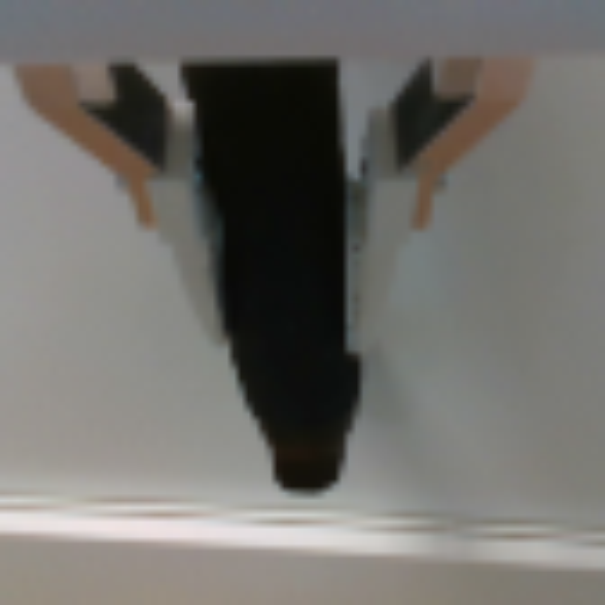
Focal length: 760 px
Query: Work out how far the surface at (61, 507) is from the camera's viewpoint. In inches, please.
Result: About 12.8 inches.
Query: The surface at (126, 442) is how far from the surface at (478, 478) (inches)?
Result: About 5.9 inches.
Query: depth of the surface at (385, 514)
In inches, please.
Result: About 13.4 inches.
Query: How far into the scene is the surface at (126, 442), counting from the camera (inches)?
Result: About 12.0 inches.
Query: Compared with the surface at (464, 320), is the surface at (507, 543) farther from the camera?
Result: Yes.
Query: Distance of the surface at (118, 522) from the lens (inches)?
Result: About 12.7 inches.
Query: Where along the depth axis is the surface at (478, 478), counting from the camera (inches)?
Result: About 12.9 inches.
